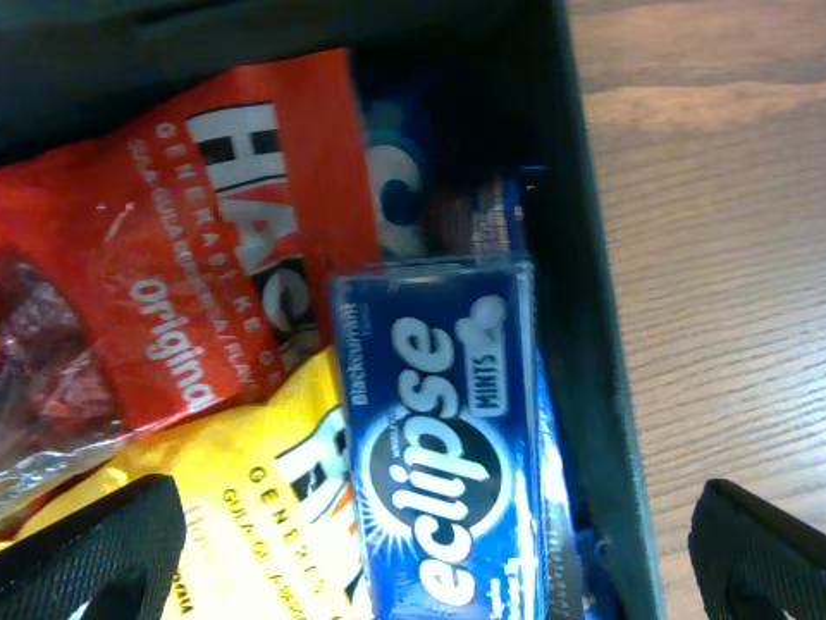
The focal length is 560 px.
Is it false that the yellow snack pack at (253, 462) sits left of the photo's centre? -> No
The red snack pack at (105, 272) should sit in the middle of the final image. Adding canvas is not allowed, only trimming: which side, right or left? -> Right
If the yellow snack pack at (253, 462) stays put and the red snack pack at (105, 272) is nudged sideways toward it, is the red snack pack at (105, 272) nudged left or right? -> Right
